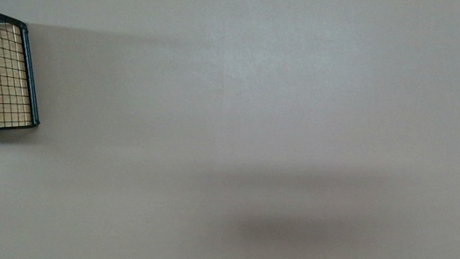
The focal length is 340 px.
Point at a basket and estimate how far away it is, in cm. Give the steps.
Location: (16, 74)
Edges: (16, 19), (16, 128)
Size in pixels = 128 − 19 = 109 px
Physical size ≈ 15.9 cm
Depth = focal length × physical size / size in pixels = 340 × 15.9 / 109 = 49.6 cm
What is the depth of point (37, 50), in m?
0.519
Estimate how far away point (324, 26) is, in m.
0.504
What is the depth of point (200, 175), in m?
0.554
